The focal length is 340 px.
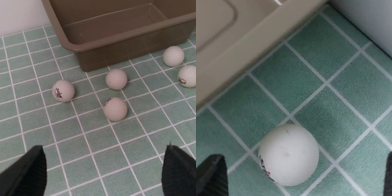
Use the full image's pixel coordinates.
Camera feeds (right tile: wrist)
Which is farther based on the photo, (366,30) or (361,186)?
(366,30)

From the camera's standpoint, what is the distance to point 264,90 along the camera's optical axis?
255mm

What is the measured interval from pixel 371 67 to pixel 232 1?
12.5 centimetres

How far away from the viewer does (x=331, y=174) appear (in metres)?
0.237

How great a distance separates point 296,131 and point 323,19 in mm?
106

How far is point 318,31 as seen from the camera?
0.271 meters

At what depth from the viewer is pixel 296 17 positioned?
0.174m

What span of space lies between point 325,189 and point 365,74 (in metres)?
0.091

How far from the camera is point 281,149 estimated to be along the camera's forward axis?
209 millimetres

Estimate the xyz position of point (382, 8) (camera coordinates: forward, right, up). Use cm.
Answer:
(25.1, 6.6, 6.7)

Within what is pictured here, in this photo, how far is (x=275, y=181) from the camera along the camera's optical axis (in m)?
0.213

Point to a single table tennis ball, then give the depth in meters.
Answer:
[288,154], 0.207 meters

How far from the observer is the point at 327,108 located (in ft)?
0.824

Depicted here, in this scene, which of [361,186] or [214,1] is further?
[214,1]

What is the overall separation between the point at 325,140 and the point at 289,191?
44 mm

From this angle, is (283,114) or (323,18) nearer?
(283,114)

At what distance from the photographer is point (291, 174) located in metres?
0.206

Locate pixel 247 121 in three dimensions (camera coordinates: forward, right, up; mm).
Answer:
(247, -34, -17)
